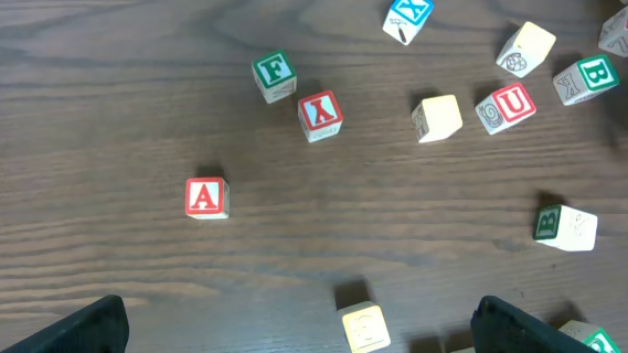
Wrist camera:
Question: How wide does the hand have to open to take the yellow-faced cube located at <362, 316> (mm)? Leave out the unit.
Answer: 31

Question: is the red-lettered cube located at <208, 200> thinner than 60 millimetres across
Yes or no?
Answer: yes

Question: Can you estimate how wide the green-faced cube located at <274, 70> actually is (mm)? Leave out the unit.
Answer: 34

